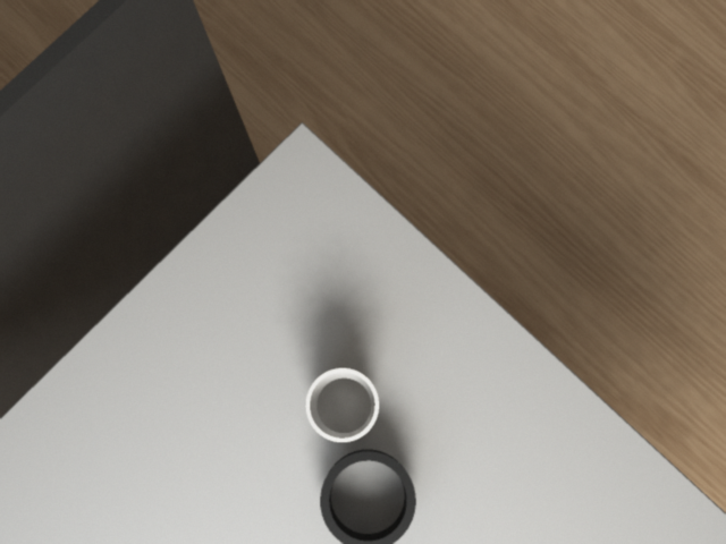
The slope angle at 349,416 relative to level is 0 deg.
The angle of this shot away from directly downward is 10 deg.
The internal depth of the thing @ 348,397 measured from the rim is 7 cm.
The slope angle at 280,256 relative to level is 0 deg.
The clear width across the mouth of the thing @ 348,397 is 6 cm.
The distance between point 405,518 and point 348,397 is 14 cm.
